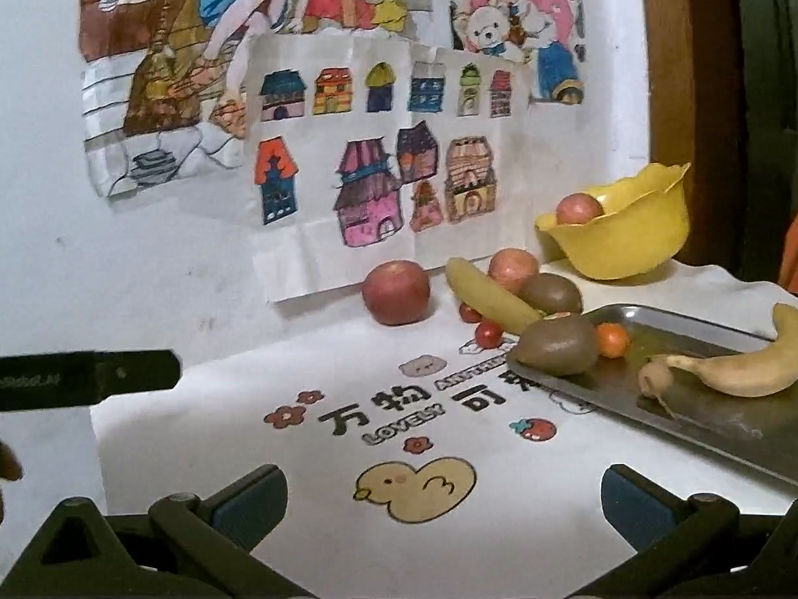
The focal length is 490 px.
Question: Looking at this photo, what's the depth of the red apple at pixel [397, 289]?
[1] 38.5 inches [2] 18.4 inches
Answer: 2

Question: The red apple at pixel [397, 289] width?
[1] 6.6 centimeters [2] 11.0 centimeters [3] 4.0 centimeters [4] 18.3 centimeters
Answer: 1

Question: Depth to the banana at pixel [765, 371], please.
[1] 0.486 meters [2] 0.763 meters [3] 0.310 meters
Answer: 3

